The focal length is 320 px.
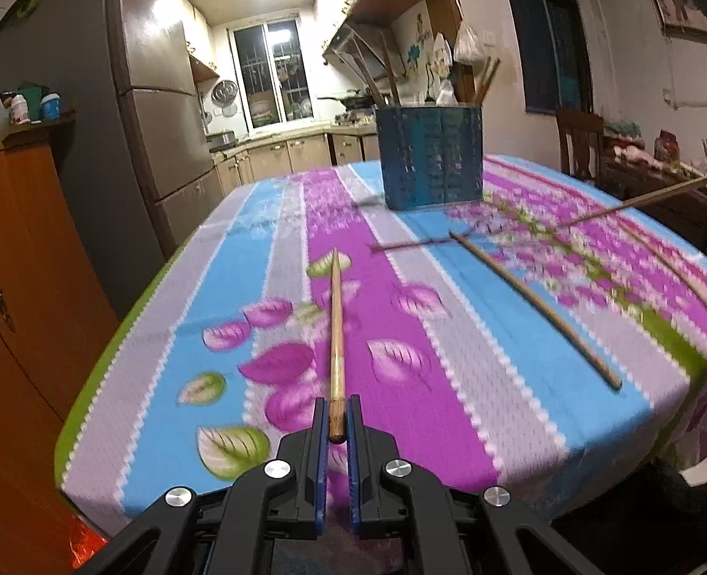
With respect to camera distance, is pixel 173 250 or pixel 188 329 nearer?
pixel 188 329

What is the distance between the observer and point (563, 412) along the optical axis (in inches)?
5.39

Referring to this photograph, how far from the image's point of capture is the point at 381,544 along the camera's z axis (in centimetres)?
12.3

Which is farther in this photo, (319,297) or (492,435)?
(319,297)

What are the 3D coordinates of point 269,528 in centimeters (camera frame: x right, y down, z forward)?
(-1.9, 5.6, 5.8)

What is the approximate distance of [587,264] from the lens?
0.262m

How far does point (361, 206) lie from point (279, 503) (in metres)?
0.428

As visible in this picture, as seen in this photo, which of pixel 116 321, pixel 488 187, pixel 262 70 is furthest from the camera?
pixel 262 70

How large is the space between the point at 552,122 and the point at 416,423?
2.184 meters

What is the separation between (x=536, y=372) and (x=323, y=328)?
145 millimetres

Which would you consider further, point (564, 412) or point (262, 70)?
point (262, 70)

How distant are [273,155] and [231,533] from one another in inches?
129.79

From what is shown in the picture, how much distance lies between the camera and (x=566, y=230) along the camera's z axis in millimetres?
334

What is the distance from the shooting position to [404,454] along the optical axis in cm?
13.5

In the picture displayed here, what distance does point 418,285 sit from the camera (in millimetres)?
259

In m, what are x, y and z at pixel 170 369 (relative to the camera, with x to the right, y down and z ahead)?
(-0.134, 0.058, 0.204)

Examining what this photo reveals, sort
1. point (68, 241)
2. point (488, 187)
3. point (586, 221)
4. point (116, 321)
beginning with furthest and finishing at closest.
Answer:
point (116, 321) > point (68, 241) > point (488, 187) > point (586, 221)

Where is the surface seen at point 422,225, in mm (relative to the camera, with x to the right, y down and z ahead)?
(81, -74, 371)

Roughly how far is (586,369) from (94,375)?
1.216 ft

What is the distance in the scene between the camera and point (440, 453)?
13.2cm

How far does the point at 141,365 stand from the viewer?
211 mm

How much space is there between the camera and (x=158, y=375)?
0.199 metres

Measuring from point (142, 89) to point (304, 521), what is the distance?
1040 millimetres
